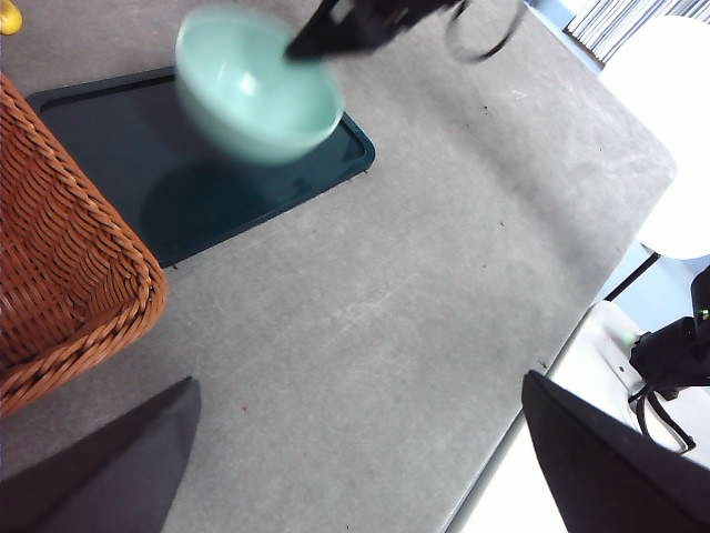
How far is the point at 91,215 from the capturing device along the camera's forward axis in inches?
11.08

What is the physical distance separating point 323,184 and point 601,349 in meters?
0.327

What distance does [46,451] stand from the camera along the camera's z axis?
26.7 centimetres

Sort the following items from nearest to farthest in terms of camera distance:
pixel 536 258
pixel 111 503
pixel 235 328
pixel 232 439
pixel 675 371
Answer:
pixel 111 503 → pixel 232 439 → pixel 235 328 → pixel 675 371 → pixel 536 258

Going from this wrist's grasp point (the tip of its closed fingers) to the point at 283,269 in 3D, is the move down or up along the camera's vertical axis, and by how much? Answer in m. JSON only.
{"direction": "up", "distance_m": 0.028}

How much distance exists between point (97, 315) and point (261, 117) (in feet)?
0.676

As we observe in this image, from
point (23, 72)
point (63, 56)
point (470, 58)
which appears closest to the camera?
point (23, 72)

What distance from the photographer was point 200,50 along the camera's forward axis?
36.5cm

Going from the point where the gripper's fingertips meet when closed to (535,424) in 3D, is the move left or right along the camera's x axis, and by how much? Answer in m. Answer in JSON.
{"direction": "right", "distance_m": 0.037}

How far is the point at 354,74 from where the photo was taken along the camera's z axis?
1.875ft

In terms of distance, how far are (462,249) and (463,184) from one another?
0.305ft

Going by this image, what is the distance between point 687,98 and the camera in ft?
3.577

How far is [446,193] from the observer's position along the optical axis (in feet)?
1.755

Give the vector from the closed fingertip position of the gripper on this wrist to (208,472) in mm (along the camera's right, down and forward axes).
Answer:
(-92, 91, 174)

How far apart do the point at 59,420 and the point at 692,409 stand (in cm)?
57.7

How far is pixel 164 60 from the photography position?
17.74 inches

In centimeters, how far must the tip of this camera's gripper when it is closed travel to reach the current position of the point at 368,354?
26.8

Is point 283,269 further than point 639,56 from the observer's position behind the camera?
No

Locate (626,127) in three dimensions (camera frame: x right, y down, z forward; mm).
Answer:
(435, -232, 840)

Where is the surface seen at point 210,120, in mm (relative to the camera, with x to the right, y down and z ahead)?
(-101, -97, 334)

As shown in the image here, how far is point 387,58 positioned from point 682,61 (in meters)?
0.835

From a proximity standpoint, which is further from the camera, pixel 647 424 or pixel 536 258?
pixel 536 258

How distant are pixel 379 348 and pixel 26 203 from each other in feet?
0.835

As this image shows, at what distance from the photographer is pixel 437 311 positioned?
0.443 metres

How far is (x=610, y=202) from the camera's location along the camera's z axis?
68.5 centimetres

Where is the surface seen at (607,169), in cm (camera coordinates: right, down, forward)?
(35.2, -14.1, 73.1)

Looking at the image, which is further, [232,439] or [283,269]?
[283,269]
